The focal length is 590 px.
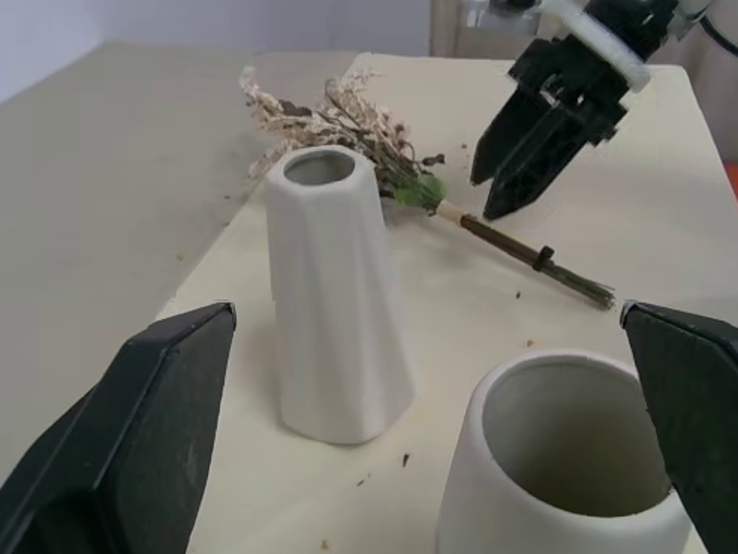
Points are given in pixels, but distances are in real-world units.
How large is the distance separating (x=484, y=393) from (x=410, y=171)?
0.923 feet

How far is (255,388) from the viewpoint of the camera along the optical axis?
1.098 ft

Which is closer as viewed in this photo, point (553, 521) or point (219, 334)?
point (219, 334)

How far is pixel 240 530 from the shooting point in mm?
271

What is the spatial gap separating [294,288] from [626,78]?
8.63 inches

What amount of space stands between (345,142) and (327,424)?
218 mm

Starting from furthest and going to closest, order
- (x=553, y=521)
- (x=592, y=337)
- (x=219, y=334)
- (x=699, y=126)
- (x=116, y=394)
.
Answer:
(x=699, y=126)
(x=592, y=337)
(x=553, y=521)
(x=219, y=334)
(x=116, y=394)

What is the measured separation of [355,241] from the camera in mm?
249

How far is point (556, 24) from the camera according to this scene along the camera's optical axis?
34.1 centimetres

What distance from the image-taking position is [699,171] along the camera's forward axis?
19.33 inches

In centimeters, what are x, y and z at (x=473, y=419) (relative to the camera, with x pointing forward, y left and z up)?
(15.2, -2.7, -3.7)

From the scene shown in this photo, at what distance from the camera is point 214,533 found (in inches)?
10.65

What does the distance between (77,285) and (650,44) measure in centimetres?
40.2

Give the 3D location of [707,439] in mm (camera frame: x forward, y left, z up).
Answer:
(78, -45, -22)

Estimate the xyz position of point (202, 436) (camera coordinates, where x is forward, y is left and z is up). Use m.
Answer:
(0.085, 0.024, -0.023)

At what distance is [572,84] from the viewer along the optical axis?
329 millimetres

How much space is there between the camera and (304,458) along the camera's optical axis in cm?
29.8

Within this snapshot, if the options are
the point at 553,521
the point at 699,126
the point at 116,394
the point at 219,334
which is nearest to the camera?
the point at 116,394

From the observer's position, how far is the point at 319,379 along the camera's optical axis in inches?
10.74

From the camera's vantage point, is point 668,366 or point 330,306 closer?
point 668,366

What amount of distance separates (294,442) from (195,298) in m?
0.144

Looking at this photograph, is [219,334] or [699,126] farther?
[699,126]

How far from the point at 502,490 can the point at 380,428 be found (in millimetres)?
172
